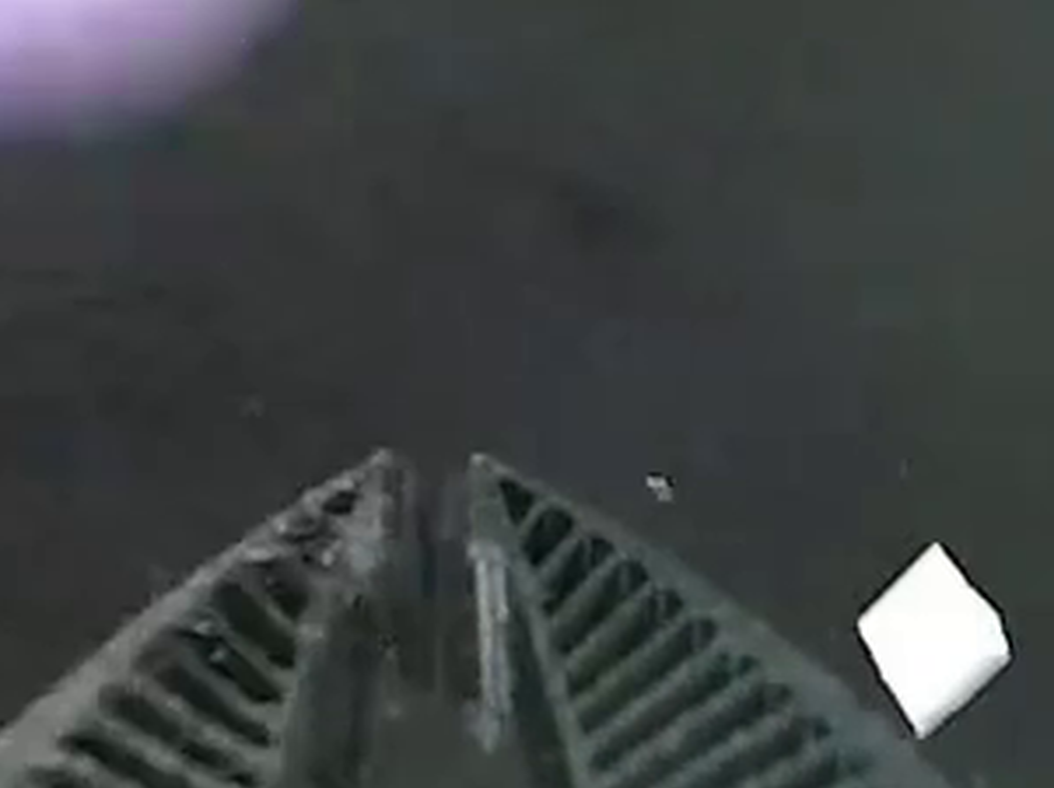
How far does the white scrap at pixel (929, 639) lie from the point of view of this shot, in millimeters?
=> Approximately 285 millimeters.
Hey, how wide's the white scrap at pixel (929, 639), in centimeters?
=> Approximately 2.5 centimeters.
